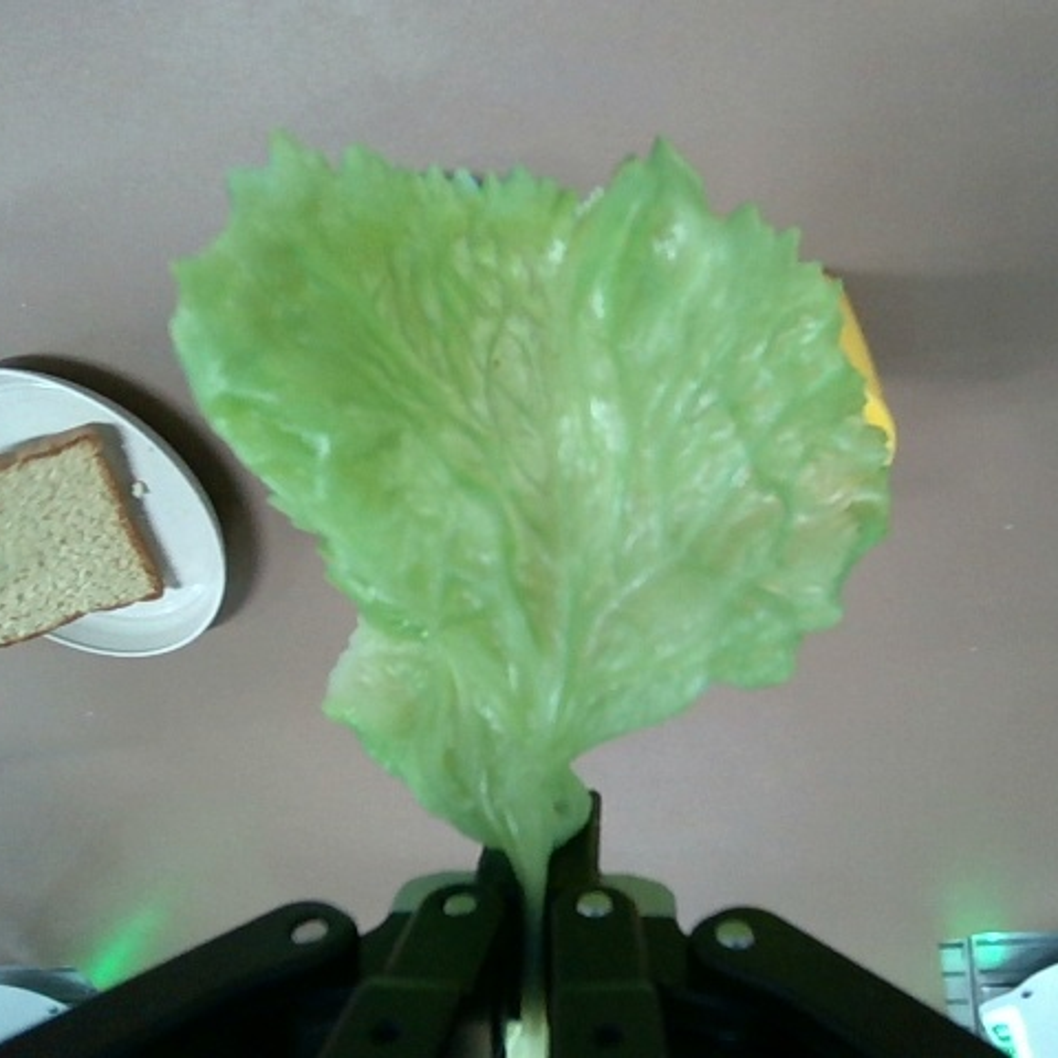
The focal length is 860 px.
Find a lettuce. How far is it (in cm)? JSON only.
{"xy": [541, 508], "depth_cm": 12.3}
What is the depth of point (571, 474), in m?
0.124
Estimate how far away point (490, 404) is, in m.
0.122
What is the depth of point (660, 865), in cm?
63.3
